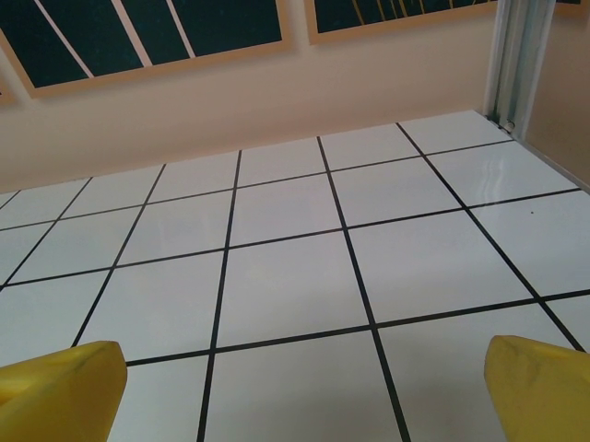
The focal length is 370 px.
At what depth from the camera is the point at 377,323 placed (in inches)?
8.72

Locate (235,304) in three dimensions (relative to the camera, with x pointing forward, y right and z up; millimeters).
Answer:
(254, -41, -55)

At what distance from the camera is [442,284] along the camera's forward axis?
0.780 ft

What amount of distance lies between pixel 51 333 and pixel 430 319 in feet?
0.85

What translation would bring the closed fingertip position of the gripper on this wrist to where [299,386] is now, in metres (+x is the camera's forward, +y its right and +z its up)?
(0.104, 0.000, -0.053)

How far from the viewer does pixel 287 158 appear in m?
0.43

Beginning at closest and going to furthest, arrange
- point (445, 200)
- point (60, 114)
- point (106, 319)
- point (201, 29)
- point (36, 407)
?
point (36, 407)
point (106, 319)
point (445, 200)
point (201, 29)
point (60, 114)

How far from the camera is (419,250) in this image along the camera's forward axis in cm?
26.8

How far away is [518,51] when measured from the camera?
0.42 m

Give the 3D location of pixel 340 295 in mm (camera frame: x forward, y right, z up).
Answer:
(245, 31, -47)

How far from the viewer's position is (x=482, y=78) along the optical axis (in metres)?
0.46

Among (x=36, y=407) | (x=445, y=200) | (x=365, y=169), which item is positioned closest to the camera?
(x=36, y=407)

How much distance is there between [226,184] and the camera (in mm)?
398

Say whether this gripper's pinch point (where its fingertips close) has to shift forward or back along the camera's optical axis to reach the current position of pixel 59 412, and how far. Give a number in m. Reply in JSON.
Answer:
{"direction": "back", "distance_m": 0.023}

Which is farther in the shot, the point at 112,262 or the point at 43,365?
the point at 112,262

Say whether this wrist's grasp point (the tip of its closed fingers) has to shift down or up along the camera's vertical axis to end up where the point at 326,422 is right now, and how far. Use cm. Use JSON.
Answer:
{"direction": "down", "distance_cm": 6.4}

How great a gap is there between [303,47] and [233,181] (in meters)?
0.18

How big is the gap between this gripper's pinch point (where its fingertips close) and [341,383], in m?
0.12

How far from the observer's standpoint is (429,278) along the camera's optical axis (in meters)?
0.24

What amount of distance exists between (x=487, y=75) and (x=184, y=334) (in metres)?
0.47

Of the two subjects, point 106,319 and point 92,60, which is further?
point 92,60

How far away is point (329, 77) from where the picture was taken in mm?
450

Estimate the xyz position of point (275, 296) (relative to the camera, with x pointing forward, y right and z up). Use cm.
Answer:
(25.4, -1.4, -5.0)

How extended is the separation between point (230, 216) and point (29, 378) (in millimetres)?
277

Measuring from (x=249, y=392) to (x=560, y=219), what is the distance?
0.832 feet

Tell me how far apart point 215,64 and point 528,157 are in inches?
14.02

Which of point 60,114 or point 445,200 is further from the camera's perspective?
point 60,114
